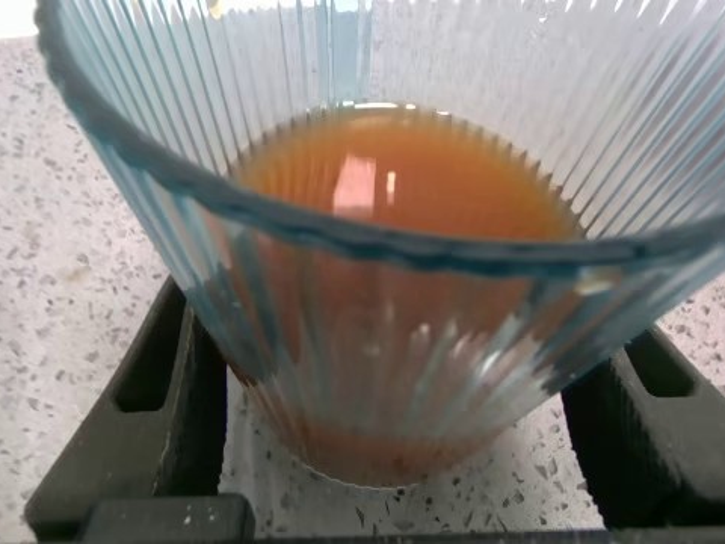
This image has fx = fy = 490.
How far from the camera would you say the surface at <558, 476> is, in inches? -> I'd say 5.3 inches.
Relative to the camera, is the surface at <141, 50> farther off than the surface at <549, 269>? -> yes
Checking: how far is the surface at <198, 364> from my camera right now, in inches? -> The depth is 3.3 inches.
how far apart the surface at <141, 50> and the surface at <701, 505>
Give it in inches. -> Roughly 4.1 inches in a straight line.
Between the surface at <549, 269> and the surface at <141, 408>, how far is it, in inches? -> Roughly 2.7 inches in a straight line.
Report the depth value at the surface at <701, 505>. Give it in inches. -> Approximately 2.6 inches.
